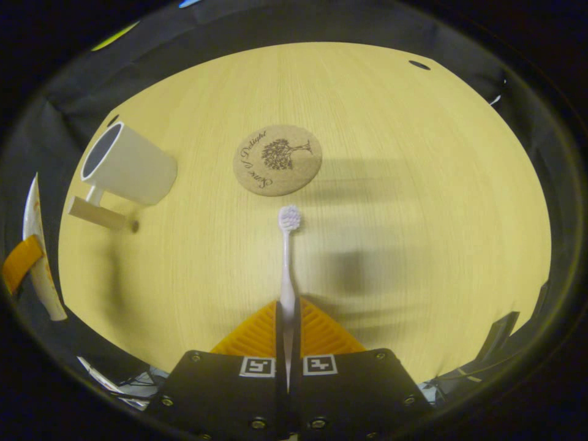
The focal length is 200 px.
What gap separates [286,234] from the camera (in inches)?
6.82

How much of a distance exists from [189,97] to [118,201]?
269mm

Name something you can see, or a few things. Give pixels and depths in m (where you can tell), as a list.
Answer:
- toothpaste tube (46, 288)
- cup (130, 166): 0.148 m
- white toothbrush (287, 257): 0.170 m
- coaster (277, 160): 0.208 m

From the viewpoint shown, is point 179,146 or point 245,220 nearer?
point 245,220

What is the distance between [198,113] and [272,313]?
345 mm

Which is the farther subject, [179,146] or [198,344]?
[179,146]

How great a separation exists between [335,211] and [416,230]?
0.083 metres

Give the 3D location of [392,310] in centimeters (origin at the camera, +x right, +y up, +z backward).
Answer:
(9.3, -9.1, -15.2)

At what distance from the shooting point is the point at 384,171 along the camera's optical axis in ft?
0.627

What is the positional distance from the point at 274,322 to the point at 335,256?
3.43 inches

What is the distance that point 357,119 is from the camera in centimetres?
21.6

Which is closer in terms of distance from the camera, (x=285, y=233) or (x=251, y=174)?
(x=285, y=233)

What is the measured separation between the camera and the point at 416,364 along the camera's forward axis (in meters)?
0.127

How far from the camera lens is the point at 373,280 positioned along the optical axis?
16.3cm

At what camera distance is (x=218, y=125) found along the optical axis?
0.805 feet

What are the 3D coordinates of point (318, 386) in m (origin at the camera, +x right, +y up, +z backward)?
(0.011, -0.068, -0.049)

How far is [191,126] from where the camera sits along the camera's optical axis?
0.842ft

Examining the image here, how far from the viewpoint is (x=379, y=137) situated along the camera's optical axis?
204 millimetres
